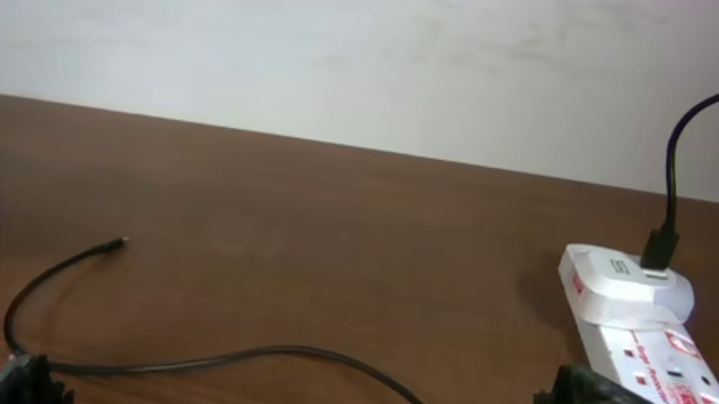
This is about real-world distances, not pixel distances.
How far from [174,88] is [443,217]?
0.363 m

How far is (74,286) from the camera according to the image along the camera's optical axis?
0.353 meters

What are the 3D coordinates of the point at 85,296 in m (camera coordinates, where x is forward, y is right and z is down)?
(0.346, -0.193, 0.066)

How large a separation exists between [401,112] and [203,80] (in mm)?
242

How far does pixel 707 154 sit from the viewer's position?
0.606 metres

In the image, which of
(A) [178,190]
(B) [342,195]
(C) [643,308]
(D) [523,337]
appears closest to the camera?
(C) [643,308]

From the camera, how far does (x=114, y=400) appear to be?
278 mm

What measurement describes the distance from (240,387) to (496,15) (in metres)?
0.445

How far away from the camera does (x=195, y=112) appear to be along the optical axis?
0.635m

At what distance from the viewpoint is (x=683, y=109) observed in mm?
580

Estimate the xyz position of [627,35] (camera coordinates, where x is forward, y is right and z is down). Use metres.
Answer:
(0.550, 0.269, -0.168)

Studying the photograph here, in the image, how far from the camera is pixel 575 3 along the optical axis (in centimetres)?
53.9

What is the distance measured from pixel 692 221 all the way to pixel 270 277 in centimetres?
45.5

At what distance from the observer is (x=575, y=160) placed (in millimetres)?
618

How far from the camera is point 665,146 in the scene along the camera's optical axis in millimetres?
601

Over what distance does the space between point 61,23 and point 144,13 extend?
11.4 centimetres

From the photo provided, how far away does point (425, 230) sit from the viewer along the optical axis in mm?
486

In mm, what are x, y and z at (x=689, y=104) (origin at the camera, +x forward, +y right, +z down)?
(576, 343, -102)

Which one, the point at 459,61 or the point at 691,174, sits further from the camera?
the point at 691,174

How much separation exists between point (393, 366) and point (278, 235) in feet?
0.537

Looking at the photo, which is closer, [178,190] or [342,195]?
[178,190]

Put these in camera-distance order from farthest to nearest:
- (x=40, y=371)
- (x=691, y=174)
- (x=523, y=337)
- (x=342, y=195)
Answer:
(x=691, y=174) → (x=342, y=195) → (x=523, y=337) → (x=40, y=371)

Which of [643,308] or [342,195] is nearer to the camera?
[643,308]
